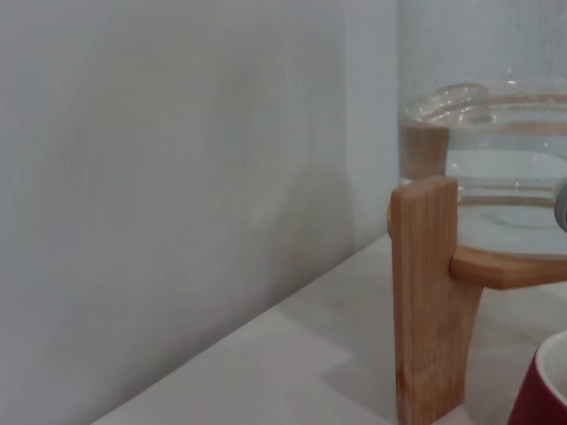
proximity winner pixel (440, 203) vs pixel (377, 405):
pixel (440, 203)
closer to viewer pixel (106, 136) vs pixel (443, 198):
pixel (443, 198)
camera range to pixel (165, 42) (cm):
32.3
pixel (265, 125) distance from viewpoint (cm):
39.6
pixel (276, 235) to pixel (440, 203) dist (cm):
19.1
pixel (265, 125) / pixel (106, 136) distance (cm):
12.5
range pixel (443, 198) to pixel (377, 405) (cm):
13.9
